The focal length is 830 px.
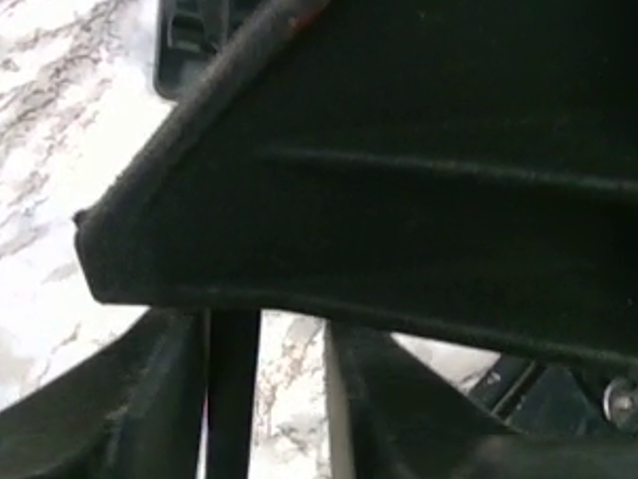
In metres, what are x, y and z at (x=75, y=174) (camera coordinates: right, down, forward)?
(-0.114, -0.030, 0.385)

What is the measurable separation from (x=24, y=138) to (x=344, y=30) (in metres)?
0.324

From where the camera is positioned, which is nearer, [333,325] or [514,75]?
[514,75]

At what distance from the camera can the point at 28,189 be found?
37.6 centimetres

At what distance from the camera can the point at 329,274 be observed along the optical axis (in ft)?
0.352

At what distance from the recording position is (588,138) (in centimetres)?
8.7

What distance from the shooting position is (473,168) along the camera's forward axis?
0.294 ft

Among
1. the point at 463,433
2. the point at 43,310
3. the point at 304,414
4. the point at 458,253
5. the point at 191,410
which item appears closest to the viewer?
the point at 463,433

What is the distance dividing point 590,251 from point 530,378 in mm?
387

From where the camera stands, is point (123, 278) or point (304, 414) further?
point (304, 414)

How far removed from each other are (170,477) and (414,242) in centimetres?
4.3

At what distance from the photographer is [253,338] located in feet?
0.441

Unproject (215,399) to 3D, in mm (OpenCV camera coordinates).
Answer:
(-17, 27, 140)

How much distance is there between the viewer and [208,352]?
135 mm

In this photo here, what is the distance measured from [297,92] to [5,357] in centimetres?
30.8

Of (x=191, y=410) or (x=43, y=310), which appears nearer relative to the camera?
(x=191, y=410)

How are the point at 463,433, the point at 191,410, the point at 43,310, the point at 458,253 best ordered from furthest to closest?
the point at 43,310 > the point at 191,410 > the point at 458,253 > the point at 463,433

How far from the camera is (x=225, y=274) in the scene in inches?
4.34

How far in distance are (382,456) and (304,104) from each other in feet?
0.134

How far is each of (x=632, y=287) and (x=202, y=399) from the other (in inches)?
2.81

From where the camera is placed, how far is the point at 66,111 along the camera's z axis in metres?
0.388

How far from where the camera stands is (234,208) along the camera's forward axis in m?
0.104

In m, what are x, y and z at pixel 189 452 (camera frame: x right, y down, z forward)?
(-0.019, 0.031, 0.124)
